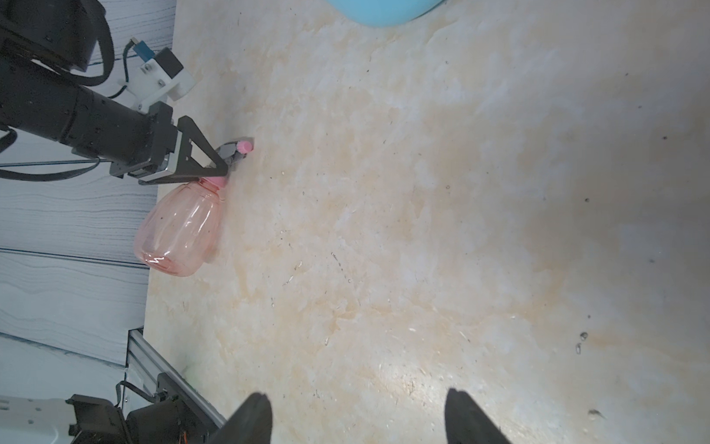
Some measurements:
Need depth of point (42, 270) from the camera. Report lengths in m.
0.538 metres

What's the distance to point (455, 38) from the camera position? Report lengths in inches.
8.4 inches

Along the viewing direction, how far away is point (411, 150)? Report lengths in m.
0.229 metres

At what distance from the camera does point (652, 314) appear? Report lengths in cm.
13.7 centimetres

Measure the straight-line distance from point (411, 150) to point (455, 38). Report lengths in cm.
7.9 centimetres

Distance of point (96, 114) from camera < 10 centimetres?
nope

